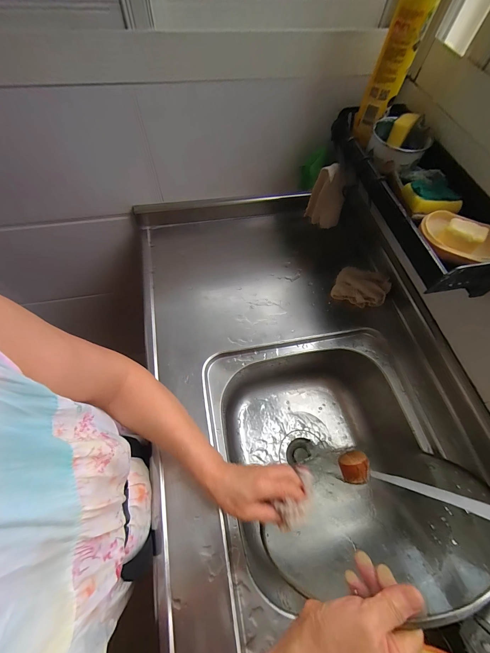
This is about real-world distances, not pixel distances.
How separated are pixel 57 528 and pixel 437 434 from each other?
0.588m

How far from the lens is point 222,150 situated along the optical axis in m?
0.928

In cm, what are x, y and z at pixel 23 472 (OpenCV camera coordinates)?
(-15.3, 10.0, 17.8)

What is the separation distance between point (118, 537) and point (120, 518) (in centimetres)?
2.0

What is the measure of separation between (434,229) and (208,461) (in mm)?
486

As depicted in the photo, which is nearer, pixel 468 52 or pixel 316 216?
pixel 468 52

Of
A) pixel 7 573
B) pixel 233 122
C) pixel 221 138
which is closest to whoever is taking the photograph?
pixel 7 573

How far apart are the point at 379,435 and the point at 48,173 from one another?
1.200 metres

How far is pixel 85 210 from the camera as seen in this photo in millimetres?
809

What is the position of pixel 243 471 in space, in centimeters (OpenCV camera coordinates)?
(-0.2, 21.1, 37.8)

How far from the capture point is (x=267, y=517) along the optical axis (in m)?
0.353

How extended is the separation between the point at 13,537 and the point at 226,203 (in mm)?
732

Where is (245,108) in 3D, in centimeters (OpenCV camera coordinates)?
(0.2, -55.4, 65.8)

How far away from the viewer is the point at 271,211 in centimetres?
74.6

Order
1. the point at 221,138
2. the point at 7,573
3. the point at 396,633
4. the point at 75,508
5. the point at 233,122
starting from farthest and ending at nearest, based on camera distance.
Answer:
the point at 221,138
the point at 233,122
the point at 396,633
the point at 75,508
the point at 7,573

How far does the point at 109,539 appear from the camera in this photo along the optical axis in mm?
277

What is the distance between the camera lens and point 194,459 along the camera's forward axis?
36.6 cm

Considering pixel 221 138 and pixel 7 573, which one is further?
pixel 221 138

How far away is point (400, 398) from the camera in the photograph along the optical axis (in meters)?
0.538

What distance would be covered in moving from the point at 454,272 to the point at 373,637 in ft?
1.294

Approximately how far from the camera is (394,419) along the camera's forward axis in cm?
66.2

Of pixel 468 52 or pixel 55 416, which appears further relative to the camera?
pixel 468 52

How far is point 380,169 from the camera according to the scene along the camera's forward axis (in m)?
0.471
